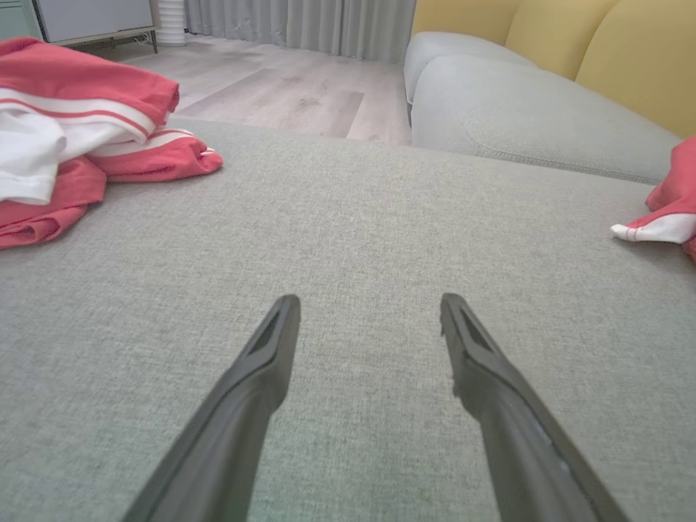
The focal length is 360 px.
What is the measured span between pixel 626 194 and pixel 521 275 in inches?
8.51

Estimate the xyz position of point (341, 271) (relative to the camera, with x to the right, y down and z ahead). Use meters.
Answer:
(-0.003, 0.006, 0.196)

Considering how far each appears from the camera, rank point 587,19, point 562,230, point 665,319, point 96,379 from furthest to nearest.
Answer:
1. point 587,19
2. point 562,230
3. point 665,319
4. point 96,379

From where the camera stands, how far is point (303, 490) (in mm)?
116

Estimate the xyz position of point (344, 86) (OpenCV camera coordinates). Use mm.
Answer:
(-21, -1113, 2306)

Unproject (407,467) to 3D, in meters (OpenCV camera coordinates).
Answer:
(0.021, 0.074, 0.122)

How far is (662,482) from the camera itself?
120mm

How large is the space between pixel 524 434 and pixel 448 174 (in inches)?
11.35

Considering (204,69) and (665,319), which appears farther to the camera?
(204,69)

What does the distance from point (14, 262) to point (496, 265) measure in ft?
0.870

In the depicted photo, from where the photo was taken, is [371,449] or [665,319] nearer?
[371,449]

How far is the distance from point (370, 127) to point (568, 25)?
951mm

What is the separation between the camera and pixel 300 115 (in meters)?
1.692

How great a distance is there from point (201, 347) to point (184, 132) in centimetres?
19.4

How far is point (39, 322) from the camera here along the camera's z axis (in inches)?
6.31

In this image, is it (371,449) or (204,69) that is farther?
(204,69)

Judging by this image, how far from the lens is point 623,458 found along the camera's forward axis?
126 mm

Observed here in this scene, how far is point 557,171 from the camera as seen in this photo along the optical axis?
1.198 feet

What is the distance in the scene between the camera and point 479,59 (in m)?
1.226

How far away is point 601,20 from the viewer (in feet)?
4.180

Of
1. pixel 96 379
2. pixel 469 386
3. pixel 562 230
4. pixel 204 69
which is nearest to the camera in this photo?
pixel 469 386

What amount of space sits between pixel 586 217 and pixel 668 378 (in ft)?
0.496

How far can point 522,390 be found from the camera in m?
0.068
